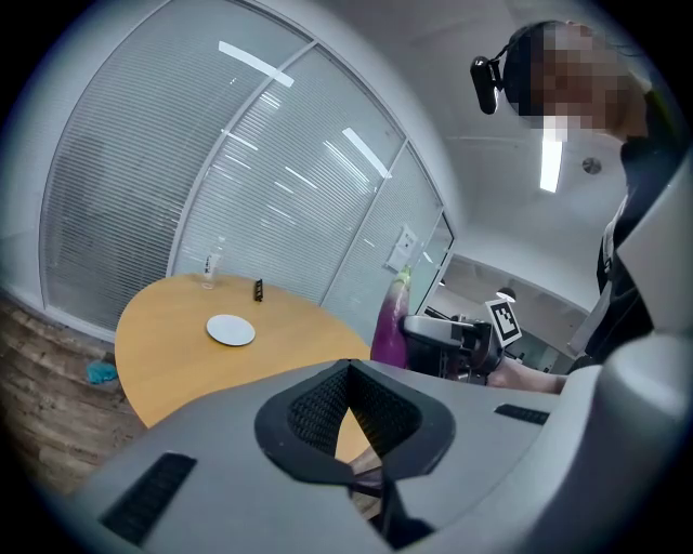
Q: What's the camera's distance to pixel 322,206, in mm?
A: Roughly 1064 mm
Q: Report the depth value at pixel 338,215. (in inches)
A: Roughly 45.8 in
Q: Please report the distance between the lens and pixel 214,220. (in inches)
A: Roughly 28.5 in
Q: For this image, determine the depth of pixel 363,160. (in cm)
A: Roughly 109.3 cm
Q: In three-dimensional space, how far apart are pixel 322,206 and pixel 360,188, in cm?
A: Roughly 35.5 cm
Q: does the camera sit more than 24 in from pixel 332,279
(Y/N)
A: Y
